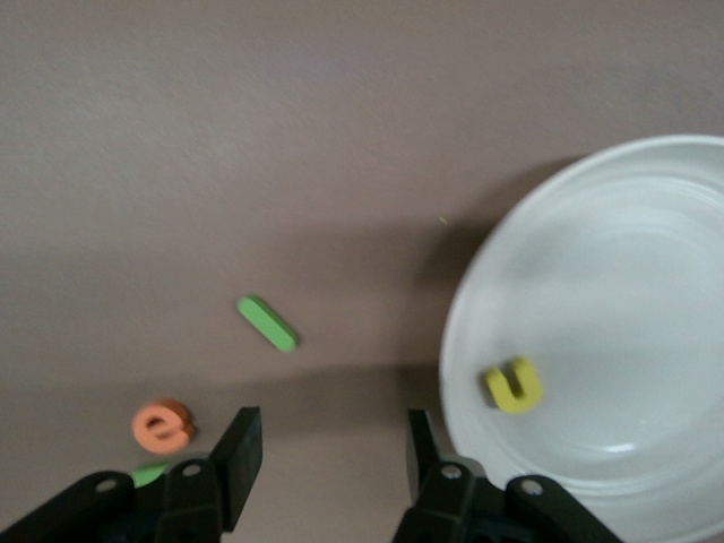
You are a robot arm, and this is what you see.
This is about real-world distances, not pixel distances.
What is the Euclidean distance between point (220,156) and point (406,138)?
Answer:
3.3 inches
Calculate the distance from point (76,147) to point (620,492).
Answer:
12.4 inches
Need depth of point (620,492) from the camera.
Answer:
9.0 inches
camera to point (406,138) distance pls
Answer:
7.8 inches
